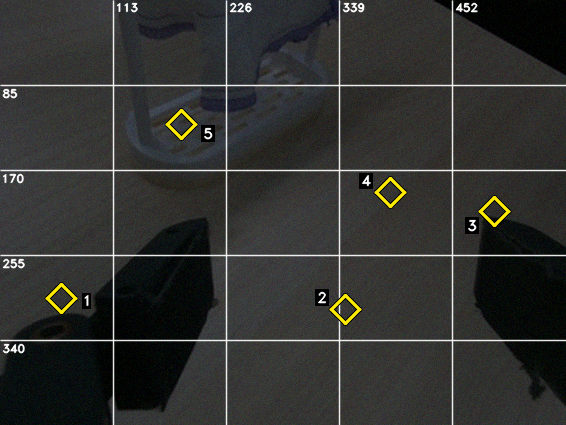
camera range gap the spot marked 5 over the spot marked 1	6.9 centimeters.
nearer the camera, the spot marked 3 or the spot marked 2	The spot marked 2.
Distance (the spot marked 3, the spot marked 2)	15.3 centimeters.
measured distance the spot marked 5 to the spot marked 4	15.4 centimeters.
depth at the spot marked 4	27.7 centimeters.
